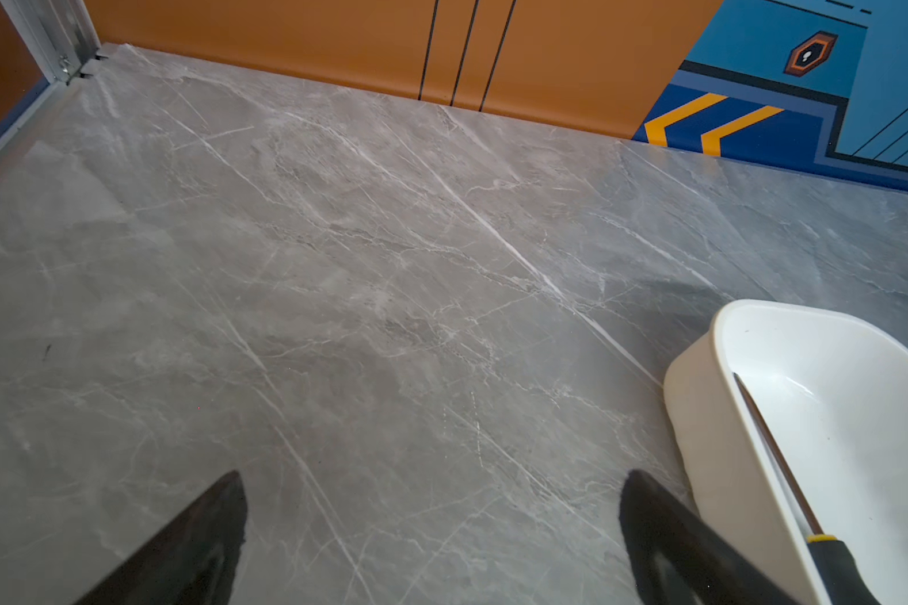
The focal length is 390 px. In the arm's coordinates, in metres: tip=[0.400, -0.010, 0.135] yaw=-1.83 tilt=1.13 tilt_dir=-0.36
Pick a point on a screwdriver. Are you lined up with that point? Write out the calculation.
Screwdriver: at (839, 582)
Spot straight below the gripper: (382, 545)
Error right in the image ≈ 0.242 m
Error up in the image ≈ -0.015 m
Image right, in the arm's axes = (cos(yaw), sin(yaw)) = (cos(-1.83), sin(-1.83)) = (-0.256, -0.967)
Image up, in the arm's axes = (-sin(yaw), cos(yaw)) = (0.967, -0.256)
Move = error right × image right + error up × image up = 0.242 × (-0.256, -0.967) + (-0.015) × (0.967, -0.256) = (-0.076, -0.230) m
New position = tip + move = (0.400, -0.010) + (-0.076, -0.230) = (0.324, -0.240) m
Length of the move = √((-0.076)² + (-0.230)²) = 0.242 m
Lined up (within 0.02 m)? 0.242 ≥ 0.02, so no
